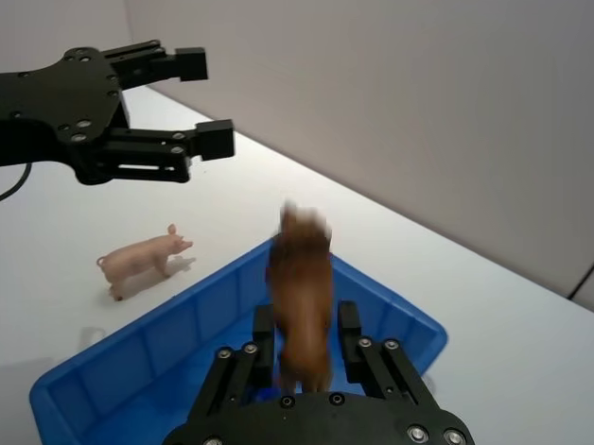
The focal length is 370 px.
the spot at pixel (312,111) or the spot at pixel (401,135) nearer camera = the spot at pixel (401,135)
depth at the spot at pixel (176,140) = 18 centimeters
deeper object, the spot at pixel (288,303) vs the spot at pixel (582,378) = the spot at pixel (582,378)
